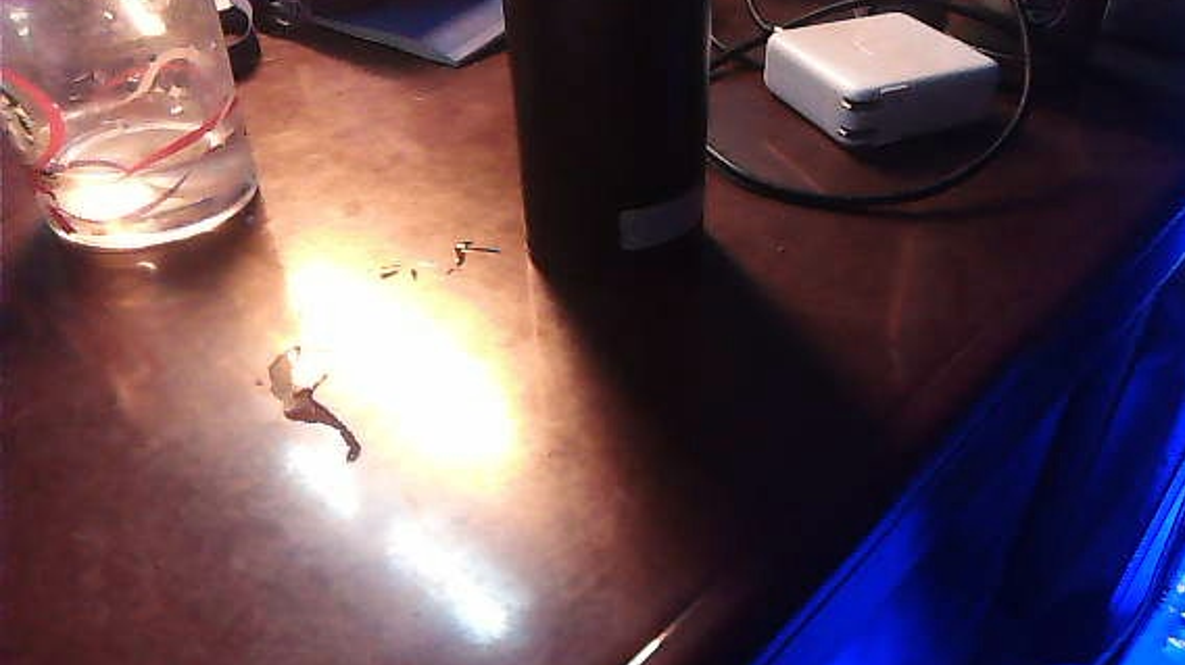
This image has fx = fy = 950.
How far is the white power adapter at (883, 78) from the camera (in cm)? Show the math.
True span ~ 9.7 cm
Edge pixels: (775, 95), (994, 62)
Apparent span = sqrt((994 - 775)**2 + (95 - 62)**2) = 221 px
Depth = focal length * true span / apparent span = 950 * 9.7 / 221 = 41.7 cm
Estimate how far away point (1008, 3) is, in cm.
45.1
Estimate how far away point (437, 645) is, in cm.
21.1
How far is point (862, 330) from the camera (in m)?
0.307
